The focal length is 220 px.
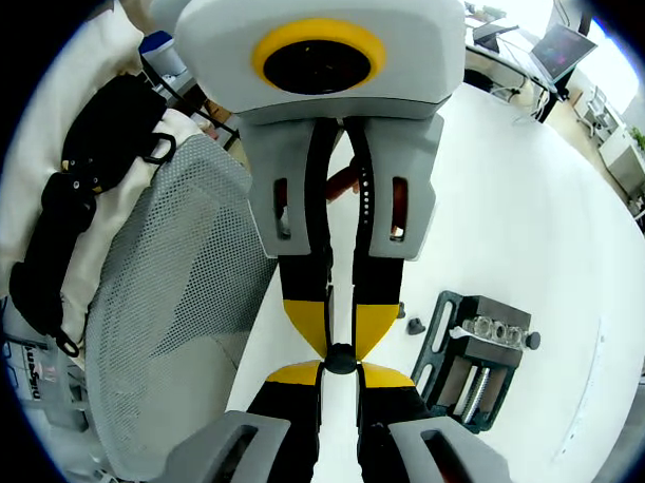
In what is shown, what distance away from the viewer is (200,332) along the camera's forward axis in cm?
22.9

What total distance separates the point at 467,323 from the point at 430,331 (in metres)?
0.04

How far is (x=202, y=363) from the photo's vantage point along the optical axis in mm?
233

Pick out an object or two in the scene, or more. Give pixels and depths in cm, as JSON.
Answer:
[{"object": "vise", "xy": [466, 369], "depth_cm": 16.5}, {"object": "vials", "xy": [492, 329], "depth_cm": 15.3}]

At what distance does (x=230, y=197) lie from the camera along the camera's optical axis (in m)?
0.22

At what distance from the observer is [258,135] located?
8.1cm

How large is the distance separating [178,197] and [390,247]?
18.9 centimetres

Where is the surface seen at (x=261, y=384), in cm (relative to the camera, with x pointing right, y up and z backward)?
(-7.3, -16.3, -21.3)

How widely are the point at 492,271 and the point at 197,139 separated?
0.35 meters

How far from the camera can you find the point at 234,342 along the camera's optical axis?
10.56 inches

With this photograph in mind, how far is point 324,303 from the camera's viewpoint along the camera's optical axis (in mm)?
103

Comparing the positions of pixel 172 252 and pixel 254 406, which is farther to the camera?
pixel 172 252

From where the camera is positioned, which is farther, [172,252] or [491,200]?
[491,200]

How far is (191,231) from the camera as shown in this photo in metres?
0.20

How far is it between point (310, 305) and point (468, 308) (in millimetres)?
178

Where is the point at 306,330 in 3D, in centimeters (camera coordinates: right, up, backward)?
(-0.8, -4.6, -10.9)

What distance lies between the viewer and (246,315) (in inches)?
10.95

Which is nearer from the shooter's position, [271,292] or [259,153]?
[259,153]
